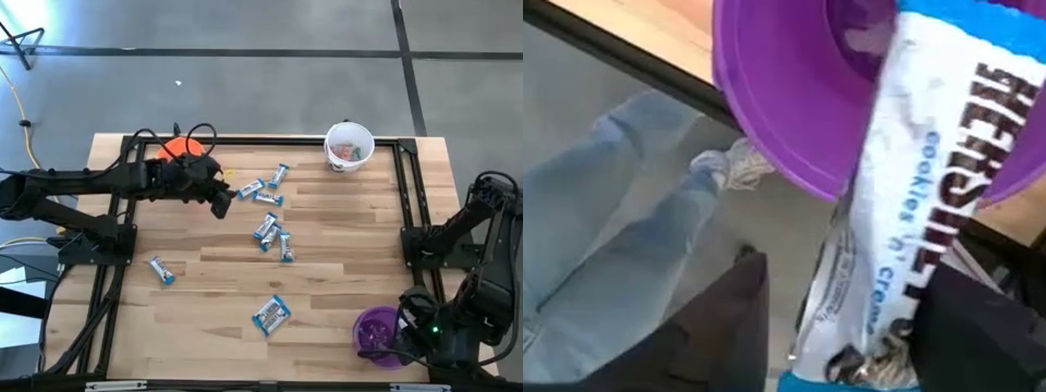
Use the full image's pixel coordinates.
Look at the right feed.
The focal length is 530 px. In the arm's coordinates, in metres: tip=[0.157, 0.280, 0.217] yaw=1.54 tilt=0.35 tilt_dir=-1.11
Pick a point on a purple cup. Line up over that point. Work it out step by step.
Purple cup: at (769, 84)
Where the gripper would land: (845, 272)
Error right in the picture ~ -0.064 m
Error up in the picture ~ -0.010 m (as if seen from straight overhead; perspective puts the point's pixel above the landing spot)
Picture right, in the arm's axes = (cos(yaw), sin(yaw)) = (cos(1.54), sin(1.54)) = (0.031, 1.000)
Picture up, in the arm's axes = (-sin(yaw), cos(yaw)) = (-1.000, 0.031)
Move = error right * picture right + error up * picture up = -0.064 * (0.031, 1.000) + (-0.010) * (-1.000, 0.031) = (0.008, -0.064) m
Goal = tip + move = (0.157, 0.280) + (0.008, -0.064) = (0.165, 0.216) m
Distance to move = sqrt(0.008**2 + (-0.064)**2) = 0.064 m
Lined up already (within 0.02 m)? 0.064 >= 0.02, so no
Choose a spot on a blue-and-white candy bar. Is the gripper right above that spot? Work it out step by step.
Blue-and-white candy bar: at (930, 200)
Where the gripper would land: (845, 272)
Error right in the picture ~ 0.015 m
Error up in the picture ~ 0.028 m
Picture right, in the arm's axes = (cos(yaw), sin(yaw)) = (cos(1.54), sin(1.54)) = (0.031, 1.000)
Picture up, in the arm's axes = (-sin(yaw), cos(yaw)) = (-1.000, 0.031)
Move = error right * picture right + error up * picture up = 0.015 * (0.031, 1.000) + 0.028 * (-1.000, 0.031) = (-0.028, 0.016) m
Goal = tip + move = (0.157, 0.280) + (-0.028, 0.016) = (0.129, 0.296) m
Distance to move = sqrt((-0.028)**2 + 0.016**2) = 0.032 m
Lined up (within 0.02 m)? 0.032 >= 0.02, so no
